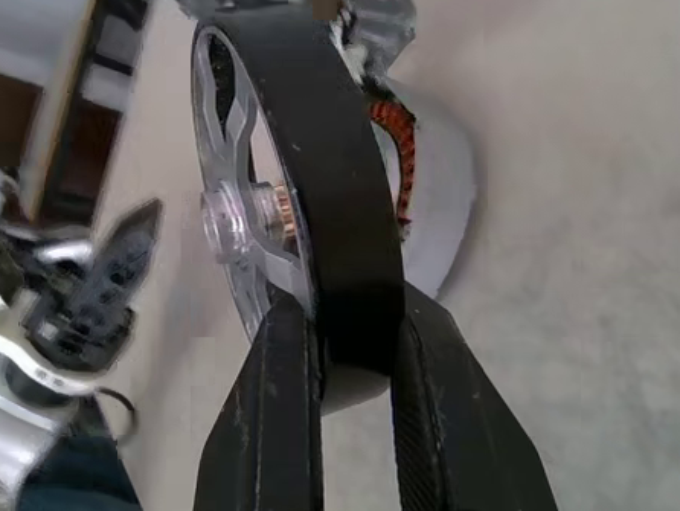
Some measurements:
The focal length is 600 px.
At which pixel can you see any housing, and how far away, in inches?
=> (435, 177), 7.0 in
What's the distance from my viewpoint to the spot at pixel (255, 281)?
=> 5.0 in.
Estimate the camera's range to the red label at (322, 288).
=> Red label not visible.
